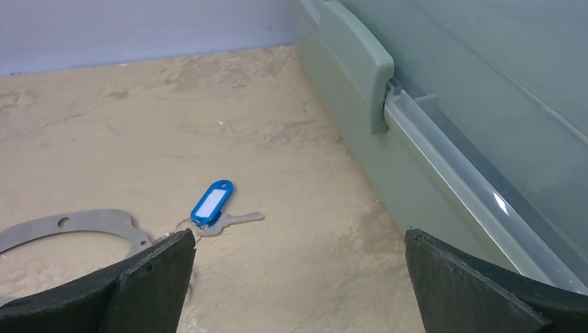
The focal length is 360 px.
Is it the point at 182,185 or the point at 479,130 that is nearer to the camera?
the point at 479,130

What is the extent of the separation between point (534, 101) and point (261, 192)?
0.218 metres

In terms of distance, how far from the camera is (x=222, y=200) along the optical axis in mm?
300

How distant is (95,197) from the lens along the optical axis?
1.027 ft

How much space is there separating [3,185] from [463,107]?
14.80 inches

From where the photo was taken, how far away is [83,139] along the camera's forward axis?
367 millimetres

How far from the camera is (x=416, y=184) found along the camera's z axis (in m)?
0.211

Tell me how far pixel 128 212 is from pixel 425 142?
0.239 metres

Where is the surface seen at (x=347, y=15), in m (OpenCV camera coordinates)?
(0.034, -0.095, 0.227)

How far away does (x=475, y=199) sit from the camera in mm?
156

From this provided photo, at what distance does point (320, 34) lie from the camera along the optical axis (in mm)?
266

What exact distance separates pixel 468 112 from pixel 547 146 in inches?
1.61

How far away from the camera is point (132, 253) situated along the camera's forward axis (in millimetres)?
270

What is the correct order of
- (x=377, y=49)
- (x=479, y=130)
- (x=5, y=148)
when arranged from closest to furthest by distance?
(x=479, y=130) → (x=377, y=49) → (x=5, y=148)

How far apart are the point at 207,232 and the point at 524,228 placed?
0.705 feet

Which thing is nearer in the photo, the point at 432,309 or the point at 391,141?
the point at 432,309

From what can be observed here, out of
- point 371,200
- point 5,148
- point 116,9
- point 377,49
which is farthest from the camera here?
point 116,9

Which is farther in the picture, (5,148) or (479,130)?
(5,148)

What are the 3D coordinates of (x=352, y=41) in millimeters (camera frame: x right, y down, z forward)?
(35, -75, 218)

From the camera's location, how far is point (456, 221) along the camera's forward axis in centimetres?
17.8

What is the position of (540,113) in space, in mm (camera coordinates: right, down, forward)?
(91, -20, 130)

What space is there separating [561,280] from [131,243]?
0.267m

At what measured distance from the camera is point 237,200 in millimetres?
305
